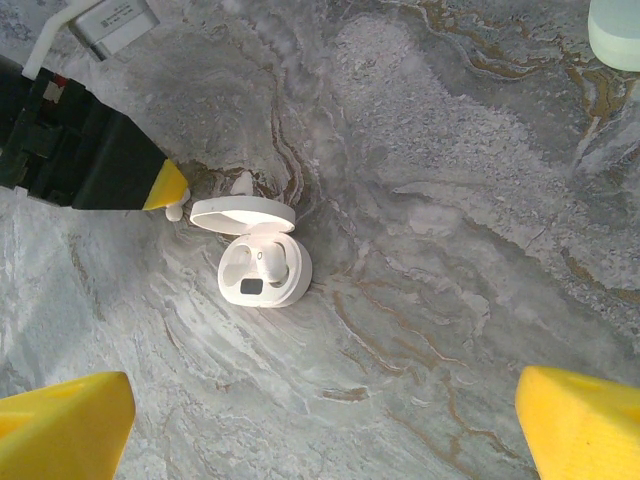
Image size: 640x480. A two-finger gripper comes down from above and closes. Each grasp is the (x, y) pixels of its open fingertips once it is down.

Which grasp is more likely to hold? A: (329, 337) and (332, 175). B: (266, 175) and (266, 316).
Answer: B

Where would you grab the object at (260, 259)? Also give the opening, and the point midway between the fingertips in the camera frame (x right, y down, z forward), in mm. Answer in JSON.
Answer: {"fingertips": [[244, 312], [248, 182]], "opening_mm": 75, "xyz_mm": [-41, 2, 213]}

